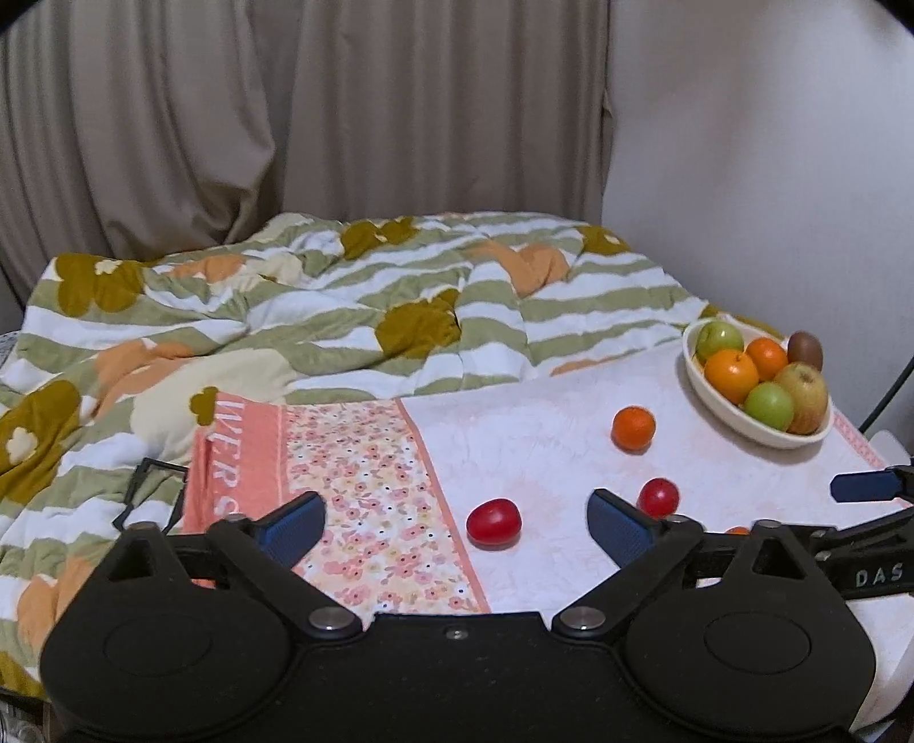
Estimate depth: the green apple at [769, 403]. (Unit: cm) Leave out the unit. 31.2
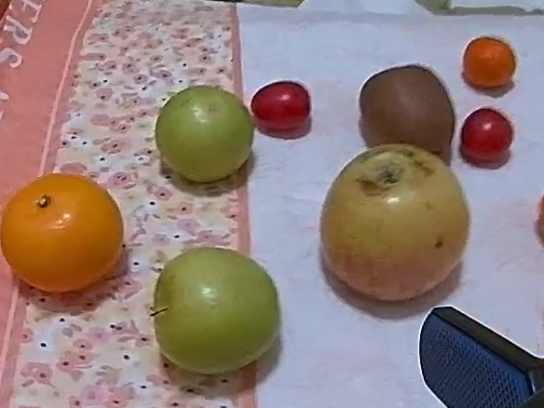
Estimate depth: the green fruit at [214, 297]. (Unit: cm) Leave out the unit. 27.8
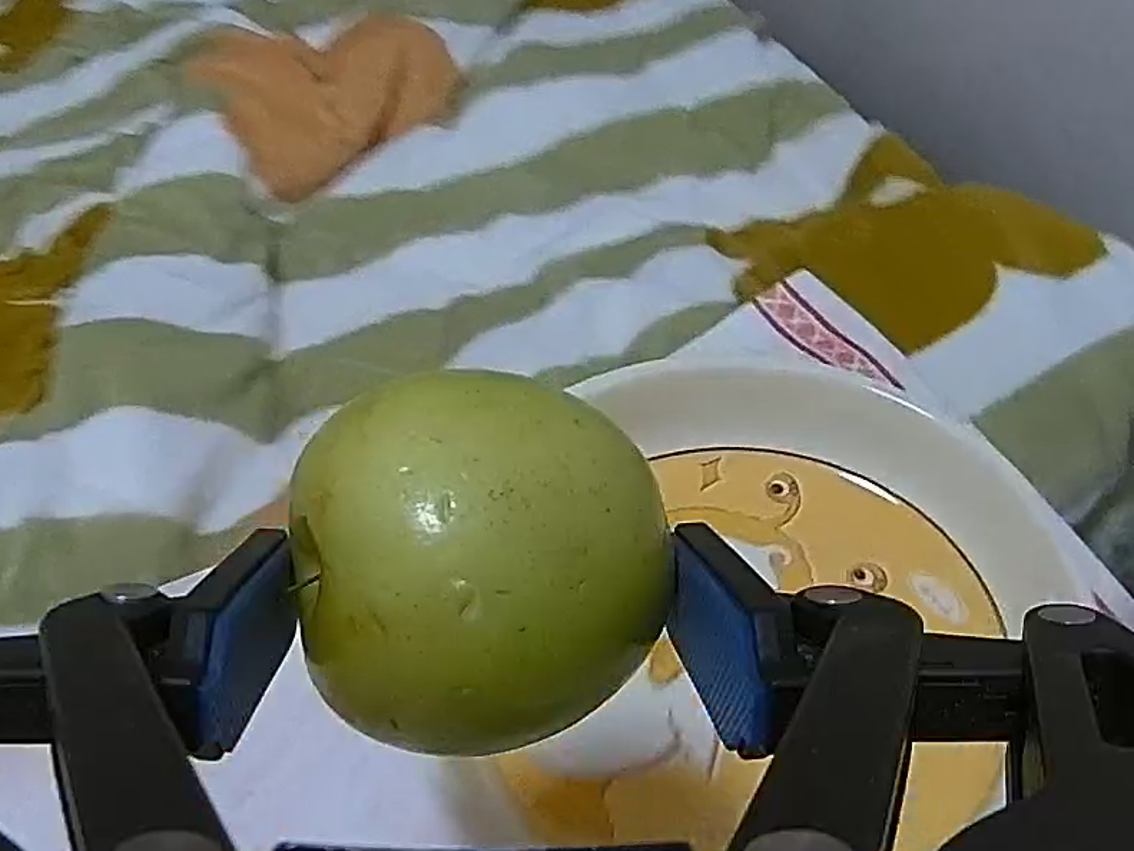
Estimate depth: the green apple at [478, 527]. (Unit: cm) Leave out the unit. 12.3
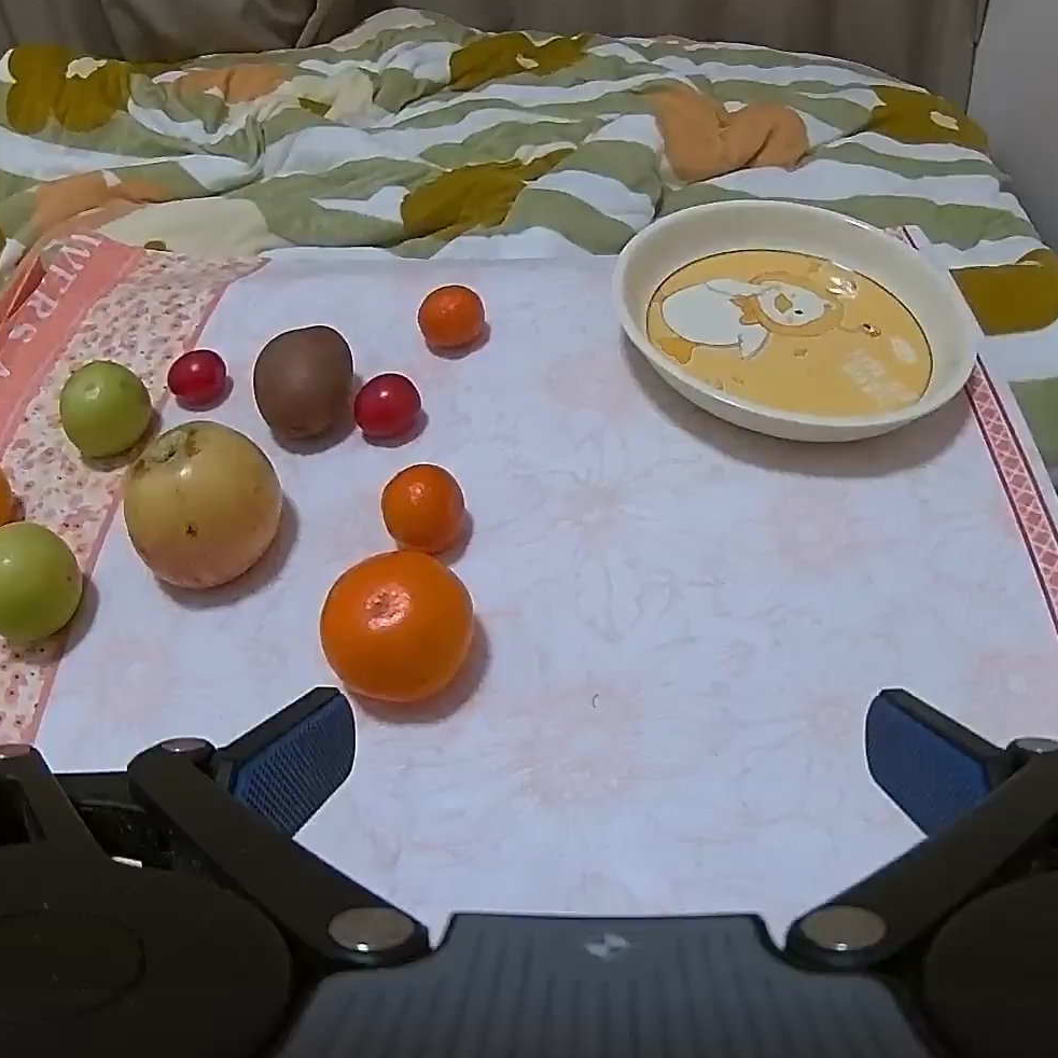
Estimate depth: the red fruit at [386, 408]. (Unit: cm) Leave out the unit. 37.9
